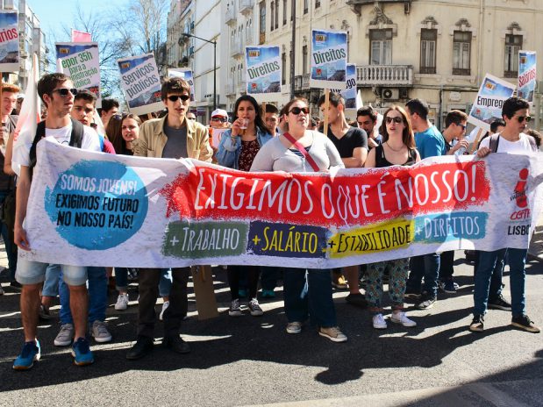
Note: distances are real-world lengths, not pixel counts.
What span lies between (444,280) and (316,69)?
3.33 m

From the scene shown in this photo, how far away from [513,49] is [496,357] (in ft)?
105

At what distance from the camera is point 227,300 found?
720cm

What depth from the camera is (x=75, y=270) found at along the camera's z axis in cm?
485

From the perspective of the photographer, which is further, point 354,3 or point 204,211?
point 354,3

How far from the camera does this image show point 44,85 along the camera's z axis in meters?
4.78

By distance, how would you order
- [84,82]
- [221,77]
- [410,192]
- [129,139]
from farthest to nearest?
1. [221,77]
2. [84,82]
3. [129,139]
4. [410,192]

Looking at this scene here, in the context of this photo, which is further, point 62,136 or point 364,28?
point 364,28

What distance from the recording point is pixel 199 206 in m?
5.24

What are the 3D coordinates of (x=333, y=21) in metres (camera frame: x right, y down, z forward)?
(3.23, -9.43, 34.98)

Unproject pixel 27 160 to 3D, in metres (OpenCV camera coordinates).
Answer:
(-1.73, -0.30, 4.75)

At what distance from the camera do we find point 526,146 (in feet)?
20.7

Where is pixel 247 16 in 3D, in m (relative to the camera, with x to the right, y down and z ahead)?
(-1.81, -14.31, 51.48)

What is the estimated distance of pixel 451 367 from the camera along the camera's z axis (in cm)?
504

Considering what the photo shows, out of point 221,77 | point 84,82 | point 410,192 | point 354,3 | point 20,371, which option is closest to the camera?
point 20,371

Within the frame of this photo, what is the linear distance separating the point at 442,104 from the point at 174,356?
30.1 m

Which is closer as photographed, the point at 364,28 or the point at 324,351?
the point at 324,351

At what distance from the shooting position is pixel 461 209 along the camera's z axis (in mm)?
6053

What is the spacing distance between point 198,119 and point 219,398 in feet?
209

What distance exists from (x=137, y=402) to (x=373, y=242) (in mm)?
2441

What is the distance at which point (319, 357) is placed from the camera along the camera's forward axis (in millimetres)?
5204

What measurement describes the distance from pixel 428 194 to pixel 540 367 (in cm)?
170

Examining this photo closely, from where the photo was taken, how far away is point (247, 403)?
14.1ft
